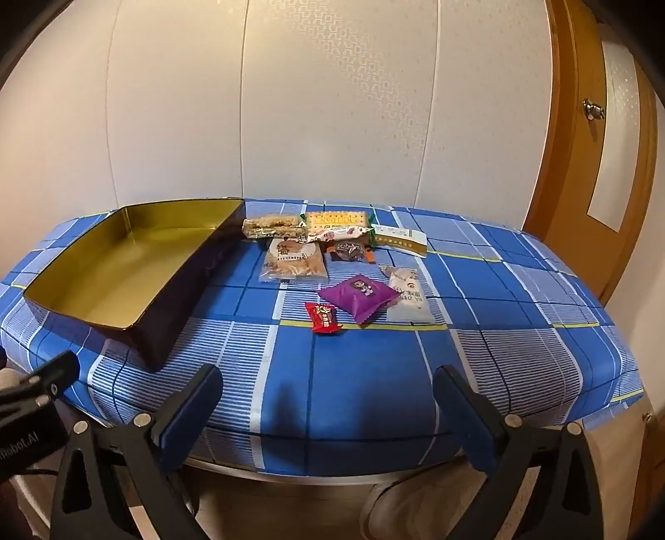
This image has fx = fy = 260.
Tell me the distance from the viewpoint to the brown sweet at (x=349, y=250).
Approximately 309mm.

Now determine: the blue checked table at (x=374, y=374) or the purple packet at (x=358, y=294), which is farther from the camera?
The purple packet.

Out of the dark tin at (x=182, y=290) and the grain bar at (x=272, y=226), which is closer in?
The dark tin.

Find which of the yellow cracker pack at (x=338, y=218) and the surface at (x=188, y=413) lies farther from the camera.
The yellow cracker pack at (x=338, y=218).

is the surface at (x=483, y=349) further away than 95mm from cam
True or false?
True.

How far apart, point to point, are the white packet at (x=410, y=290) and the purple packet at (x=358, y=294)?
Approximately 70mm.

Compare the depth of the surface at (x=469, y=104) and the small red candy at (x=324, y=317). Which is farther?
The surface at (x=469, y=104).

